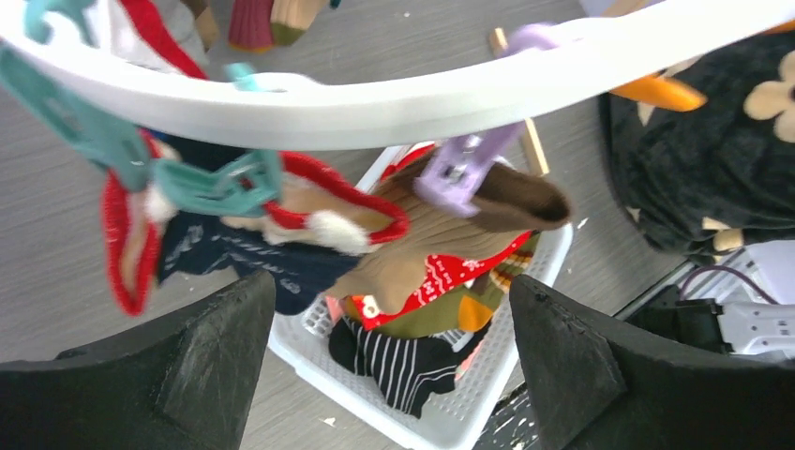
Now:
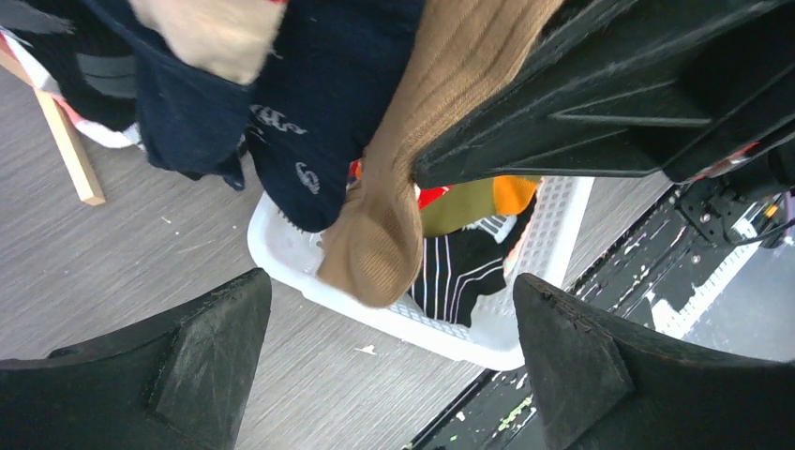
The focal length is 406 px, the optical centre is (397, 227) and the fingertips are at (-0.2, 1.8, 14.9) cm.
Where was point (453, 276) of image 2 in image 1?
[414, 373]
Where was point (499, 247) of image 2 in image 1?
[455, 356]
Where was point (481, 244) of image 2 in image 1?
[441, 351]
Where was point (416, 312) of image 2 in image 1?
[379, 399]
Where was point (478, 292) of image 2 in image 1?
[431, 389]
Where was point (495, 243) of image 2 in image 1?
[452, 351]
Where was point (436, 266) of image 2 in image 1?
[402, 363]
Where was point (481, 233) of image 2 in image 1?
[443, 342]
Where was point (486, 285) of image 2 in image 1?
[439, 385]
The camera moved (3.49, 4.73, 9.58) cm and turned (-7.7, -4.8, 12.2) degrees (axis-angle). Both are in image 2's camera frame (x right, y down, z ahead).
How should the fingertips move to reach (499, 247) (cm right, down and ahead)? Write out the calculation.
In image 1: (455, 356)
Lens distortion: small
Corrected for the turn = (455, 356) rotated by (7.7, 4.8, -12.2) degrees = (508, 282)
Parallax in y = 282 - 247 = 35 px
Pixels from centre = 282 - 227 = 55 px
Depth = (focal length * move down - pixels from centre * move ahead) / parallax = (406 * 4.73 - 55 * 9.58) / 35 = (1920.38 - 526.9) / 35 = 1393.48 / 35 = 39.8 cm
Right of the camera = (x - centre x) * depth / focal length = (499 - 397) * 39.8 / 406 = 10.0 cm
Down from the camera = (y - centre y) * depth / focal length = (247 - 227) * 39.8 / 406 = 2.0 cm
From the fingertips = (right, down, depth) - fingertips = (10.0, 2.0, 39.8) - (-0.2, 1.8, 14.9) = (10.2, 0.2, 24.9) cm
Between the fingers? no
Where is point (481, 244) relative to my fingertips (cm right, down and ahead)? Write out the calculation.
In image 1: (441, 351)
Lens distortion: small
Corrected for the turn = (441, 351) rotated by (7.7, 4.8, -12.2) degrees = (493, 280)
Parallax in y = 280 - 244 = 36 px
Pixels from centre = 280 - 227 = 53 px
Depth = (focal length * move down - pixels from centre * move ahead) / parallax = (406 * 4.73 - 53 * 9.58) / 36 = (1920.38 - 507.74) / 36 = 1412.64 / 36 = 39.2 cm
Right of the camera = (x - centre x) * depth / focal length = (481 - 397) * 39.2 / 406 = 8.1 cm
Down from the camera = (y - centre y) * depth / focal length = (244 - 227) * 39.2 / 406 = 1.6 cm
From the fingertips = (right, down, depth) - fingertips = (8.1, 1.6, 39.2) - (-0.2, 1.8, 14.9) = (8.3, -0.2, 24.3) cm
Between the fingers? no
